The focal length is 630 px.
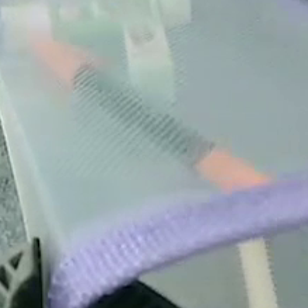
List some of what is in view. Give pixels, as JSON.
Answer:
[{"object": "translucent pouch", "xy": [266, 102]}, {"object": "orange-ended pen", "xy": [142, 111]}]

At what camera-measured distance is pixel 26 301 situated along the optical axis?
116mm

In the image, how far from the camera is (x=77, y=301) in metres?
0.110

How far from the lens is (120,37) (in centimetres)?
26.3

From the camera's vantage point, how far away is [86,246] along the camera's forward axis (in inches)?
4.54

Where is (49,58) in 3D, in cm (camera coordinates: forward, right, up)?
(24.7, -4.1, 3.8)

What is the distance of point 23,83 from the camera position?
22.6cm

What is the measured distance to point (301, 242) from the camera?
283 mm

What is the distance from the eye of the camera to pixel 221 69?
9.83 inches

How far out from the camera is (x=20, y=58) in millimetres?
247

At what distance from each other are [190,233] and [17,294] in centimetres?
3.3

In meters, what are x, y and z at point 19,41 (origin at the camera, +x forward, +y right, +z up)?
(0.260, -0.056, 0.047)
